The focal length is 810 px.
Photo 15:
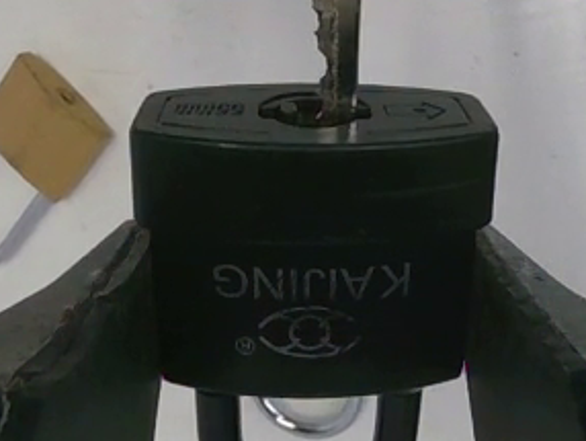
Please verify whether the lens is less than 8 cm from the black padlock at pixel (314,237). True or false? False.
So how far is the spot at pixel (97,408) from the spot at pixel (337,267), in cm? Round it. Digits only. 4
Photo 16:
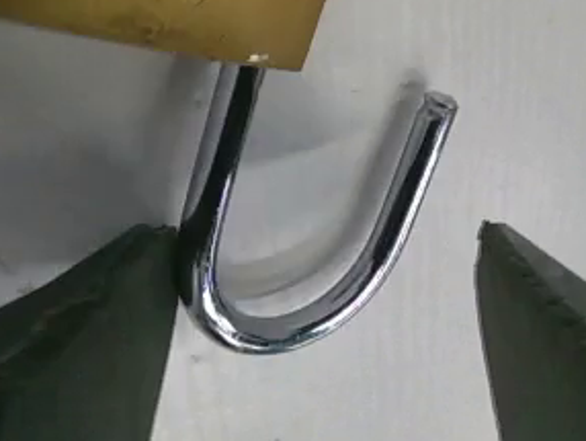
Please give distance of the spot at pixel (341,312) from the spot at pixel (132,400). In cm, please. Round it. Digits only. 7
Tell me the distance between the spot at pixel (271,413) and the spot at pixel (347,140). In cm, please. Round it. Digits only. 7
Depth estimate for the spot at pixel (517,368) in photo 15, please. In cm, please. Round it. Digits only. 10
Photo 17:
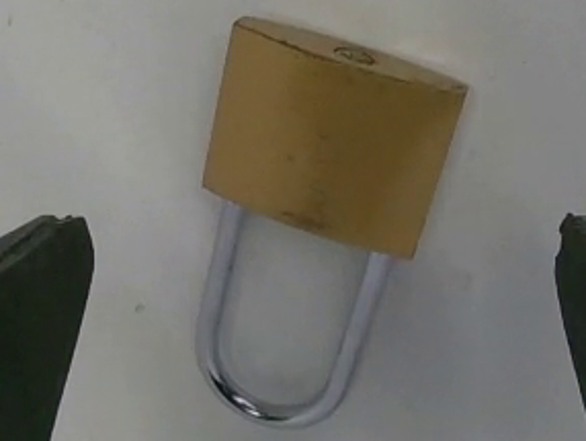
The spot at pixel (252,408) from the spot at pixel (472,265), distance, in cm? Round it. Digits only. 8
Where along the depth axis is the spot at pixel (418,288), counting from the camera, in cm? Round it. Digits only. 21
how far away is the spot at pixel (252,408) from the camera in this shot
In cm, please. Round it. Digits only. 25
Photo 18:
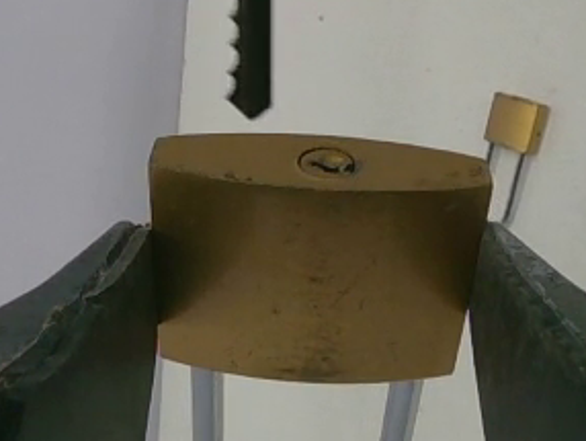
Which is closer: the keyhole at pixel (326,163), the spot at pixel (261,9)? spot at pixel (261,9)
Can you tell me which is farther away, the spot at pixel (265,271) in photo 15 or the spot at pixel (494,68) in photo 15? spot at pixel (494,68) in photo 15
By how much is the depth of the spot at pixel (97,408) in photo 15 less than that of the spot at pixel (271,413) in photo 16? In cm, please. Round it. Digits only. 10
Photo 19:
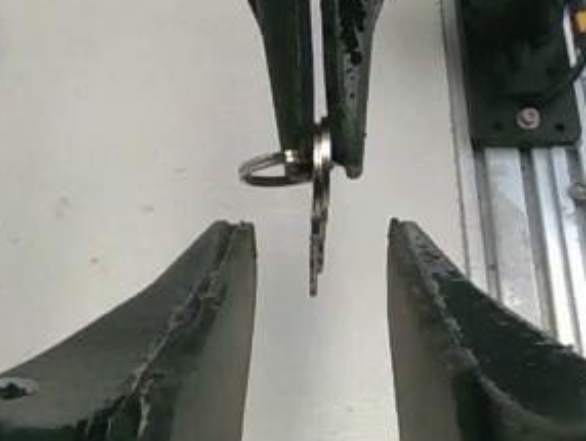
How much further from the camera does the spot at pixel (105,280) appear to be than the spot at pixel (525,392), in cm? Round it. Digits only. 39
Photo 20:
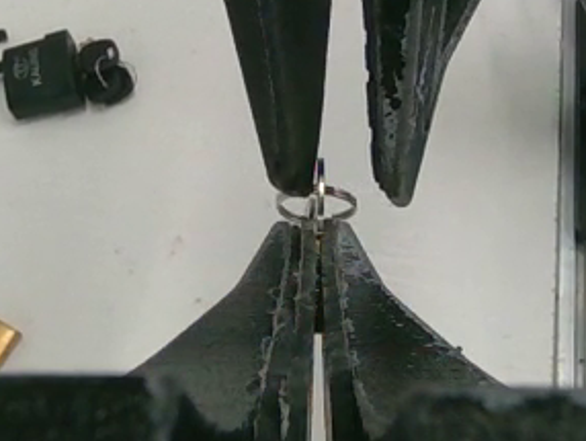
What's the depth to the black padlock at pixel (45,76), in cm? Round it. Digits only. 54
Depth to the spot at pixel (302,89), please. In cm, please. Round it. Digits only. 14
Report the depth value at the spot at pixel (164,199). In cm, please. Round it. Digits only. 53
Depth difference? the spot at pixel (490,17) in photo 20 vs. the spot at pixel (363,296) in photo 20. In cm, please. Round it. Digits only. 47
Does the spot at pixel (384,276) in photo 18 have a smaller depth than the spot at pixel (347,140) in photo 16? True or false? True.
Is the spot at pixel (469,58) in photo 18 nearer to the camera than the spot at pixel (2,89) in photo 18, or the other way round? spot at pixel (469,58) in photo 18
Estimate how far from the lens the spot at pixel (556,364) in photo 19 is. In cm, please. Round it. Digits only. 8
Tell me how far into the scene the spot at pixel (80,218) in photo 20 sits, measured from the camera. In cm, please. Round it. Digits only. 53
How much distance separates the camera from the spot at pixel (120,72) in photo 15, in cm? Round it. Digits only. 37
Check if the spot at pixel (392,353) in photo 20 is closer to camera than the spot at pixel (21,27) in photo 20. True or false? True.
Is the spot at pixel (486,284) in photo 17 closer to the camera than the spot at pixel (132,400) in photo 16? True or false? False.
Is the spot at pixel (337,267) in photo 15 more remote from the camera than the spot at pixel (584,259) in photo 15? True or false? False.
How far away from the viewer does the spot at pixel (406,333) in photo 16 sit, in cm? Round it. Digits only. 21
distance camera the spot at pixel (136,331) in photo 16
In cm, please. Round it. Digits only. 11
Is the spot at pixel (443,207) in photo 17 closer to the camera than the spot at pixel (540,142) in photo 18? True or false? True.
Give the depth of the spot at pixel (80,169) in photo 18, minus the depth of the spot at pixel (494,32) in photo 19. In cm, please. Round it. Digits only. 18
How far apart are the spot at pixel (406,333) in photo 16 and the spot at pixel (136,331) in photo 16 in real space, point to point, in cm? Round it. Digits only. 11
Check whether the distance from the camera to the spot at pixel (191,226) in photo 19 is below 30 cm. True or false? False.
